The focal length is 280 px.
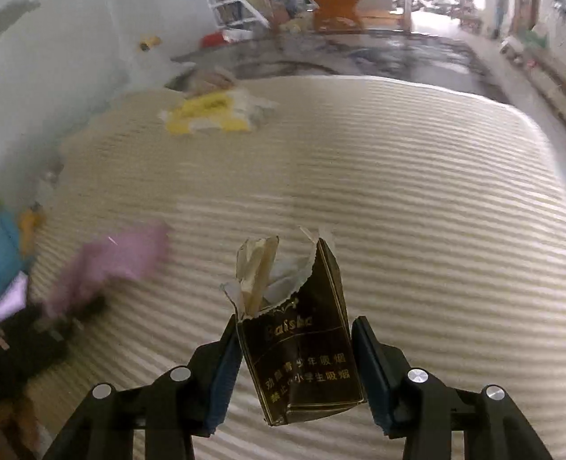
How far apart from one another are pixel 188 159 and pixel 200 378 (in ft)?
0.887

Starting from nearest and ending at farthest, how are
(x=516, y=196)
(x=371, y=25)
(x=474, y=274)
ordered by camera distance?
(x=474, y=274), (x=516, y=196), (x=371, y=25)

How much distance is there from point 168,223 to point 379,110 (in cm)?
25.6

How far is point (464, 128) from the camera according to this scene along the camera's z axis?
0.243m

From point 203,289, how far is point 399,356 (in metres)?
0.152

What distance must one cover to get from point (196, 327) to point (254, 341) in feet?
0.323

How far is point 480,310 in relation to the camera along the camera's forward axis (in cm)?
14.0

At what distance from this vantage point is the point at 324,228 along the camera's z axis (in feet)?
0.665

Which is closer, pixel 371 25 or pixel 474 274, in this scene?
pixel 474 274

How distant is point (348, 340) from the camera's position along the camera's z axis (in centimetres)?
9.7

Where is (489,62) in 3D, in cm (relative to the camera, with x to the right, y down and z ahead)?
(41.5, -36.5, 36.7)

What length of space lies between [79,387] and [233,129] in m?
0.318

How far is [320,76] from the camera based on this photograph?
361 millimetres

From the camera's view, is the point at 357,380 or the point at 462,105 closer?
the point at 357,380

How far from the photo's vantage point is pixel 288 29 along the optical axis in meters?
0.626

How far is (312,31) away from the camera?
572 millimetres

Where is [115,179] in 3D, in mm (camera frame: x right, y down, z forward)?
(-229, -74, 323)

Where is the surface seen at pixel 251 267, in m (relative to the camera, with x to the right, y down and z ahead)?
(-0.014, 0.016, 0.119)

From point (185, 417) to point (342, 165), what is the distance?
0.225m

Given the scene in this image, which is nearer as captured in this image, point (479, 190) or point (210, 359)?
point (210, 359)

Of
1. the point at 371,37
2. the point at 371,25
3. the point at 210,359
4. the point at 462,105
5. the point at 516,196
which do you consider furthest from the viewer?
the point at 371,25

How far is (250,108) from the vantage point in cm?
28.2

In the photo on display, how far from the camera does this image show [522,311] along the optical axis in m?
0.129
